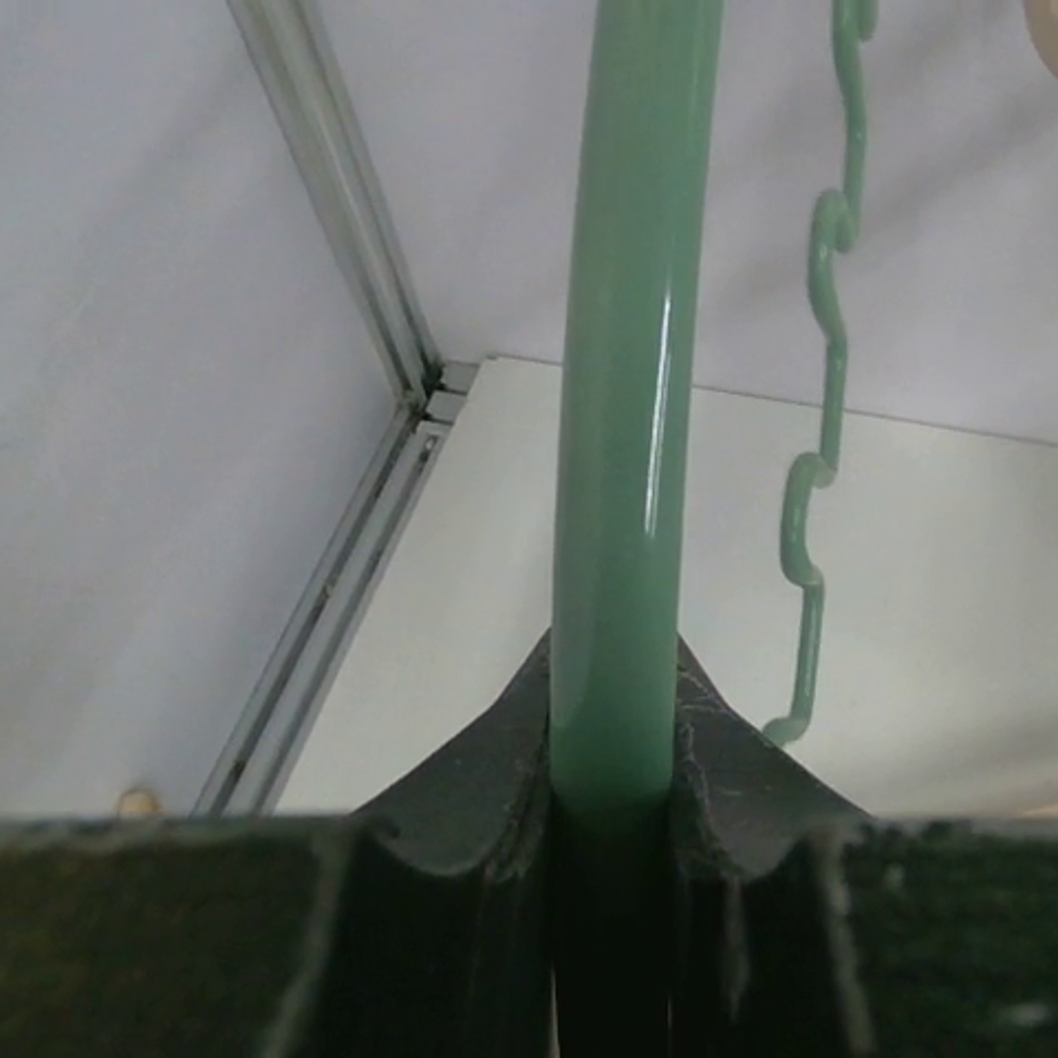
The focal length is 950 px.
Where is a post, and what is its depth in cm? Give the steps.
Position in the image: (616, 968)
Edge pixels: (557, 522), (682, 528)
Span in the image = sqrt((682 - 557)**2 + (528 - 522)**2) = 125 px
Real span ~ 1.1 cm
Distance from the camera = focal length * real span / span in the image = 950 * 1.1 / 125 = 8.4 cm
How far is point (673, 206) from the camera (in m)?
0.081
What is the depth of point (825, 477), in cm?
62.9
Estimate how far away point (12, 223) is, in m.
0.393
